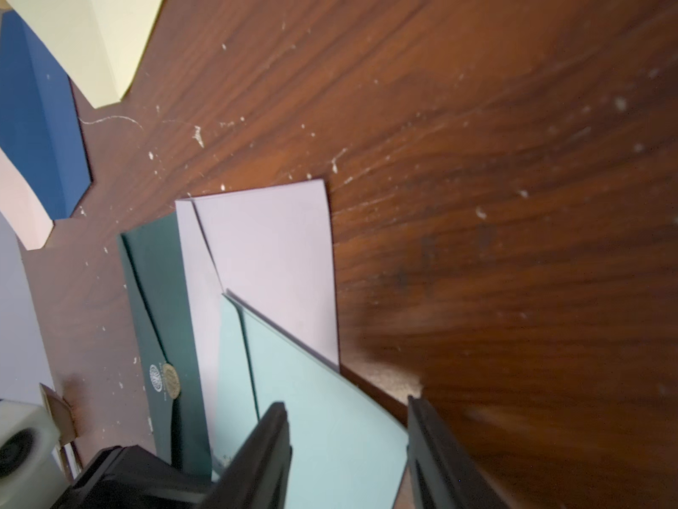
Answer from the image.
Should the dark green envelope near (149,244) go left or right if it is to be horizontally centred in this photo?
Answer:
right
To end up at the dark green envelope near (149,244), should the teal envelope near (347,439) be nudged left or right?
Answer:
left
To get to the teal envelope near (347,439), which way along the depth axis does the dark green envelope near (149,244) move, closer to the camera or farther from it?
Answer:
closer
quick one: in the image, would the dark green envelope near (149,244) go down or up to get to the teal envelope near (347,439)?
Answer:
down
